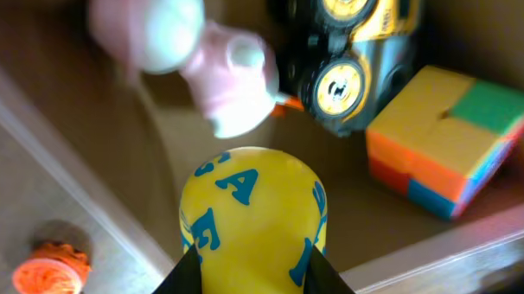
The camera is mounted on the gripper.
Which statement about distance from the camera is true: the pink-and-white toy at (x=150, y=28) is nearer or the orange toy at (x=50, y=277) is nearer?
Answer: the pink-and-white toy is nearer
Were both items moved onto the same ray from the camera without changing their distances, which would be the occluded one, the coloured cube at (x=444, y=132) or the orange toy at (x=50, y=277)?
Answer: the orange toy
To move the pink-and-white toy at (x=150, y=28) onto the spot of the orange toy at (x=50, y=277) by the shortest path, which way does it go in the image, left or right?
Answer: left
Compared with panning left, does panning the camera right carry less or more chance of the coloured cube at (x=444, y=132) blocking the middle of the view?
Answer: more
In image terms, which way, right or left, should the gripper shift to go from the orange toy at (x=50, y=277) over to the pink-and-white toy at (x=150, y=28)?
Answer: right
Cutting the print down the middle and keeping only the right piece, would you still have most of the coloured cube at (x=444, y=132)?
Answer: yes
